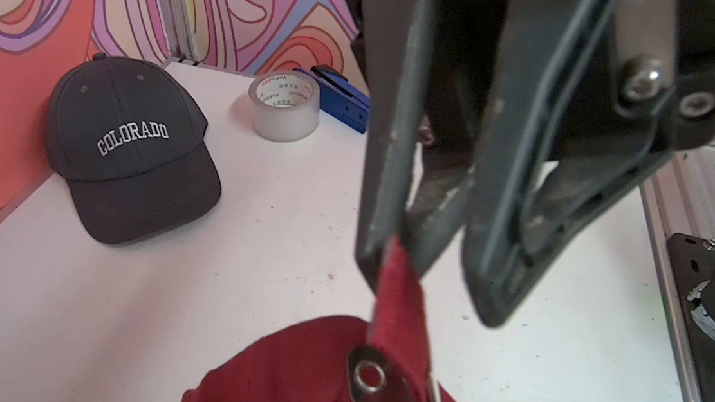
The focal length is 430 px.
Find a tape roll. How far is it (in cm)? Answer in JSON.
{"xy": [282, 92], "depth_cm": 61.6}
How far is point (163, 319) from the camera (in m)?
0.418
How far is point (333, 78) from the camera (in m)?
0.642
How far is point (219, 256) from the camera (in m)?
0.468
